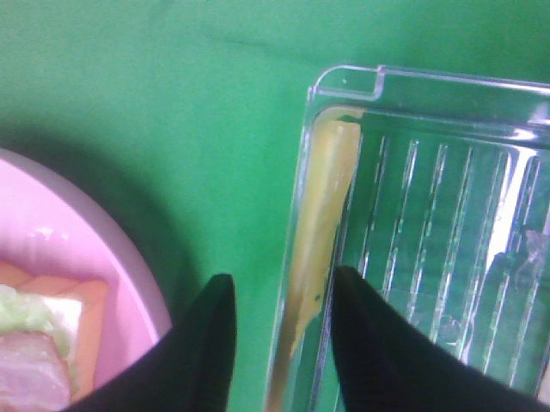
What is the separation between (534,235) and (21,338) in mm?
216

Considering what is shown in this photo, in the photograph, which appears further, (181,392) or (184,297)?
(184,297)

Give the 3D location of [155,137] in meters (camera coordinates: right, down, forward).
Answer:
(-0.054, -0.024, 0.195)

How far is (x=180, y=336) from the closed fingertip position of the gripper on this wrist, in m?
0.040

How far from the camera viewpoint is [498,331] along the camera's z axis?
0.590 ft

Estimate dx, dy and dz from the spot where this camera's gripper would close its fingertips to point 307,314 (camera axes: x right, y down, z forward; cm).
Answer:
(1.4, 2.3, 6.7)

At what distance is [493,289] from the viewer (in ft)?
0.583

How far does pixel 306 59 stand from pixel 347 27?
20 millimetres

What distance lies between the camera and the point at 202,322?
9.0cm

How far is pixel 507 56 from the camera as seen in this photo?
0.167m

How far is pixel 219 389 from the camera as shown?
0.097 meters

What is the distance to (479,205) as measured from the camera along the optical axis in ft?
0.572

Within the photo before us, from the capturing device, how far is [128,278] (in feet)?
0.538

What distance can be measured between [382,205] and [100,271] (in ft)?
0.434

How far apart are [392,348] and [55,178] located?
15.3 cm

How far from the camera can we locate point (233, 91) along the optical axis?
0.609ft

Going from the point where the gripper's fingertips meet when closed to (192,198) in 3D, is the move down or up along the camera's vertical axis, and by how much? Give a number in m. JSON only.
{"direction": "up", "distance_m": 0.027}

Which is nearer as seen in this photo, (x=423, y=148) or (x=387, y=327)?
(x=387, y=327)

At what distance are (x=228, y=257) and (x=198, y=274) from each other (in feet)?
0.055

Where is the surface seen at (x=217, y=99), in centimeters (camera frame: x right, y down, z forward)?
(-2.5, -4.0, 18.7)

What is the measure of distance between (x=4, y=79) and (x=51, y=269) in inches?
3.66

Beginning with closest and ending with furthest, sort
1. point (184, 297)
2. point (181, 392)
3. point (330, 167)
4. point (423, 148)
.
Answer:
point (181, 392) → point (330, 167) → point (423, 148) → point (184, 297)

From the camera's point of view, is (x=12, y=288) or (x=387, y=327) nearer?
(x=387, y=327)

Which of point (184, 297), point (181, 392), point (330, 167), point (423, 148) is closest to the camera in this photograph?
point (181, 392)

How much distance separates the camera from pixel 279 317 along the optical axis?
7.70 inches

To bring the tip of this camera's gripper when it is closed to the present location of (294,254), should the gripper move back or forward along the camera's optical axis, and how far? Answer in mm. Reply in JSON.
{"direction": "forward", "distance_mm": 63}

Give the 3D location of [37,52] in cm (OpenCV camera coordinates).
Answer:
(-10.9, -6.3, 20.0)
